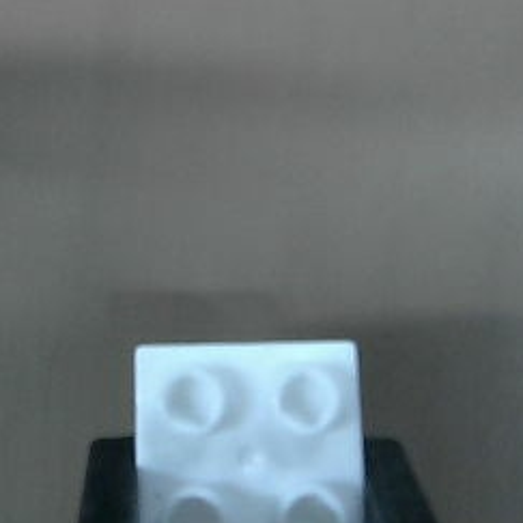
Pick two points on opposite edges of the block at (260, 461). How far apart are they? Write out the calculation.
Physical span ≈ 3.3 cm
Edges: (136, 464), (362, 459)
Apparent span = √((362 - 136)² + (464 - 459)²) = 226 px
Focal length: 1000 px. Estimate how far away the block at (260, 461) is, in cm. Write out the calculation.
Depth = focal length × physical span / apparent span = 1000 × 3.3 / 226 = 14.6 cm
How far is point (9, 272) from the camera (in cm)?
18.9
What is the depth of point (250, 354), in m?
0.151
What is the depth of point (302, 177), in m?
0.191
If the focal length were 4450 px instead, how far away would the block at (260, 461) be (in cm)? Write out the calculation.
Depth = focal length × physical span / apparent span = 4450 × 3.3 / 226 = 65.0 cm
